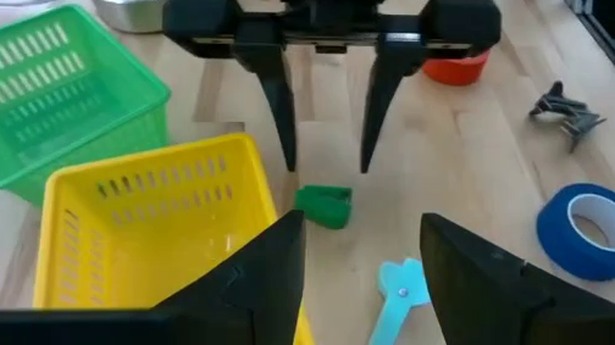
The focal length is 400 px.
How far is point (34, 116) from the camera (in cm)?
31.5
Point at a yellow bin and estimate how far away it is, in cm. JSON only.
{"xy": [125, 254], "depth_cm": 24.8}
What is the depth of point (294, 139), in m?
0.244
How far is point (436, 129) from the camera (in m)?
0.330
